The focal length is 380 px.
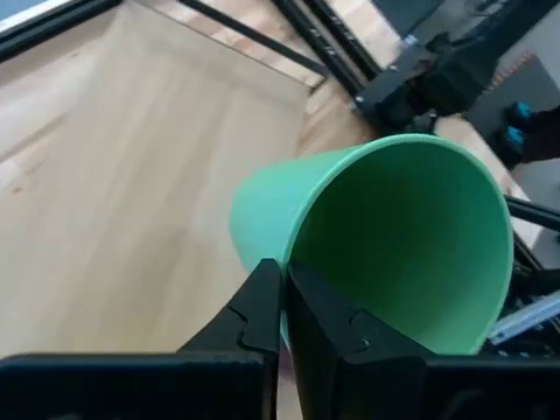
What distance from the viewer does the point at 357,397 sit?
5.5 cm

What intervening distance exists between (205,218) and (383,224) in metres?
0.179

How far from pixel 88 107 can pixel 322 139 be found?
1.176 feet

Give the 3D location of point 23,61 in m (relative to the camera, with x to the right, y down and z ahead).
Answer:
(-0.300, -0.175, 0.419)

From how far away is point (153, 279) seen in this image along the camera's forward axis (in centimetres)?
28.3

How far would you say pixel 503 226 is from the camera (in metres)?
0.130

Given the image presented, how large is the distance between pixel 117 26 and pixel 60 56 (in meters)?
0.170

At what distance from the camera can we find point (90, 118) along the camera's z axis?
0.298 meters

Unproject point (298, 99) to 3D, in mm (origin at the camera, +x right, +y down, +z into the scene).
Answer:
(18, -113, 391)

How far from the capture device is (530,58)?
2.478 meters

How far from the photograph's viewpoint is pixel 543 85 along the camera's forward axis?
2461 millimetres

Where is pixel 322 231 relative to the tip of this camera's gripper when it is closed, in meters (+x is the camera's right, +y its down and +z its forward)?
(0.019, -0.009, 0.080)

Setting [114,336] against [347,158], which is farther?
[114,336]

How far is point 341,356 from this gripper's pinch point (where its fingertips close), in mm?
51

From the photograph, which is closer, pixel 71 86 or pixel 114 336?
pixel 114 336

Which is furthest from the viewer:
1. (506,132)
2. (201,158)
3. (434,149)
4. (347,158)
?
(506,132)

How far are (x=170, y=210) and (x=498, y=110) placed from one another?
237.7 cm

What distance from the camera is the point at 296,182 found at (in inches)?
4.67

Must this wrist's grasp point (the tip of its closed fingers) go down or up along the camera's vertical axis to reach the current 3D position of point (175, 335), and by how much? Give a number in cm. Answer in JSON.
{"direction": "down", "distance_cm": 7.5}

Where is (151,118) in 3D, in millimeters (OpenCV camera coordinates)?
(-111, -78, 316)

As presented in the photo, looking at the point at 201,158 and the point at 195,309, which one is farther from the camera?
the point at 201,158

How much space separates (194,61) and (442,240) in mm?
286

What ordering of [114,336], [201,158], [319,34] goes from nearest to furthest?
[114,336], [201,158], [319,34]

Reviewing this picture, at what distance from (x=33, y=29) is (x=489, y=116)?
2.269m

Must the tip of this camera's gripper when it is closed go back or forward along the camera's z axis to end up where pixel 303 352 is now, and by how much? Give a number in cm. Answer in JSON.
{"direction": "back", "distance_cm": 2.8}

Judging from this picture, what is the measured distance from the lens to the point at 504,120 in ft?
7.244

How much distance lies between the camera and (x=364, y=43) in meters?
0.659
